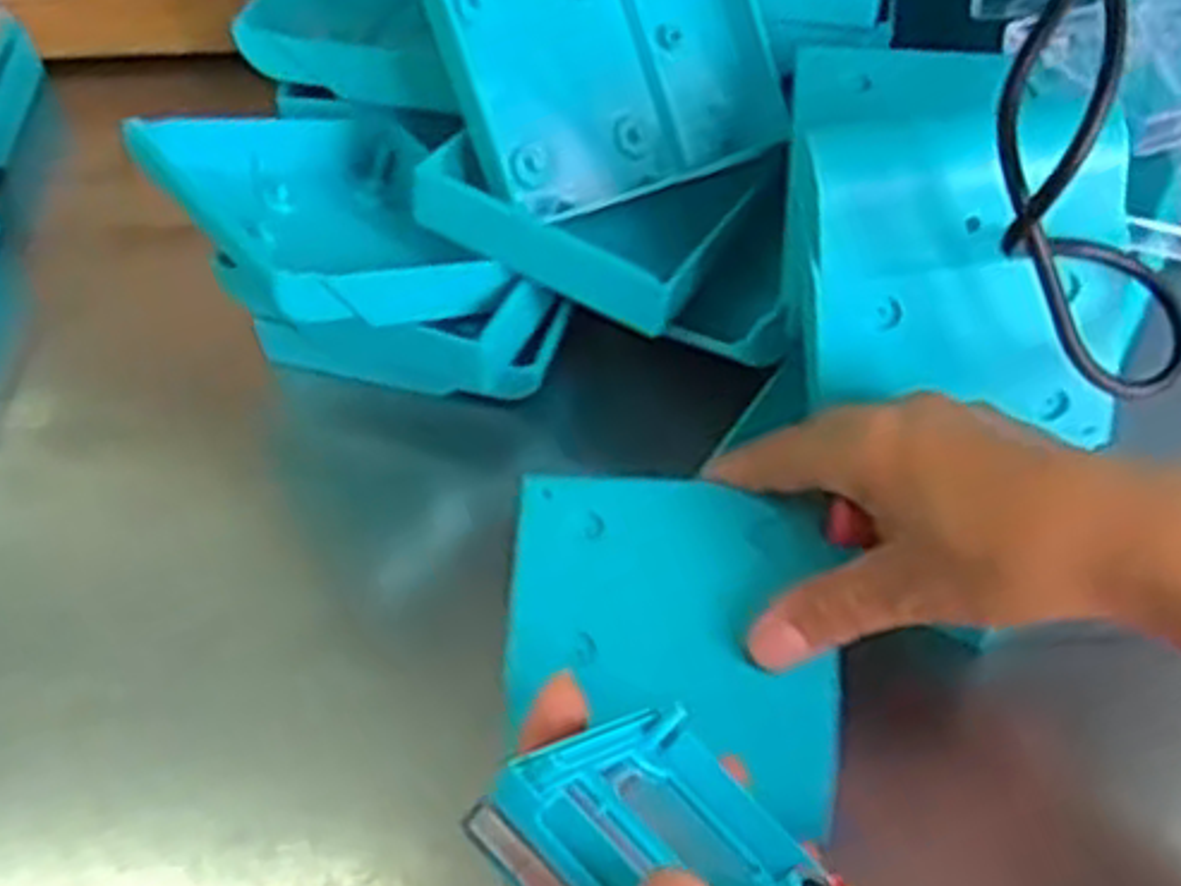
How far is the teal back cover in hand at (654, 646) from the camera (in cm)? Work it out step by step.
Endpoints: (797, 502), (800, 842)
Actual span ≈ 10.6 cm
Span in pixels = √((800 - 797)² + (842 - 502)²) = 340 px
Focal length ≈ 1360 px
Distance from the camera = focal length · actual span / span in pixels = 1360 · 10.6 / 340 = 42.4 cm
